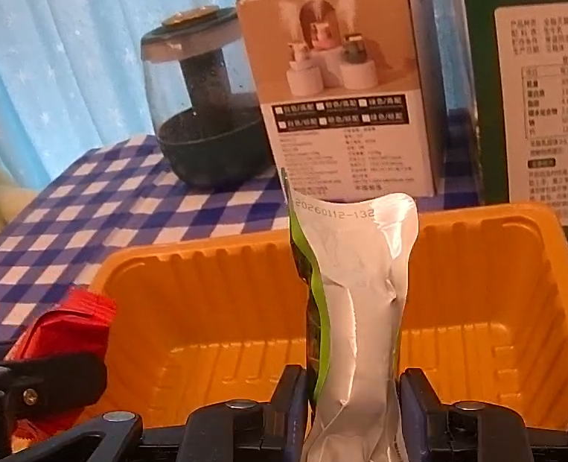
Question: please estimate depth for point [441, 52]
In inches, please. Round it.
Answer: Point [441, 52] lies at roughly 18 inches from the camera.

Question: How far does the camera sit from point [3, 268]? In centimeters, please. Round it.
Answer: In camera coordinates, point [3, 268] has a depth of 53 centimeters.

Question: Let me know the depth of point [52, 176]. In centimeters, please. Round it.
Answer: Point [52, 176] appears at a camera distance of 132 centimeters.

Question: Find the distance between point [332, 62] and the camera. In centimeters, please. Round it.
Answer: Relative to the camera, point [332, 62] sits at a depth of 41 centimeters.

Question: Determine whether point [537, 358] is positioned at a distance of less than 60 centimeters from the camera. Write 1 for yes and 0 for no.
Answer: 1

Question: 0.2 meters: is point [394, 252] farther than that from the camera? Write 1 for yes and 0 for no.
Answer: 0

